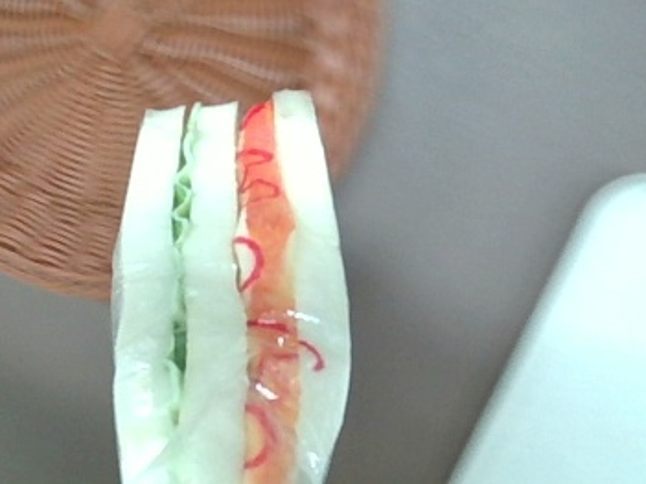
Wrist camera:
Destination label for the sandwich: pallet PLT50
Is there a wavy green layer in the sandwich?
Yes, a wavy green layer shows between the white layers.
Check which of point (330, 449) and point (6, 477) is farther from the camera.
point (6, 477)
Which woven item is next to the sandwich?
Basket
nearer the camera? the basket seen at (54, 2) or the sandwich seen at (234, 350)
sandwich
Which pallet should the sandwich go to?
Pallet PLT50
Please compute the straight-line distance between the sandwich seen at (234, 350) and the basket seen at (54, 2). In millimeters, please.
332
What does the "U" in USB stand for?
Universal
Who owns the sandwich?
I can't tell from the photo who owns the sandwich.
In terms of distance from the camera, does point (269, 475) exceed point (606, 413)? (Y/N)
N
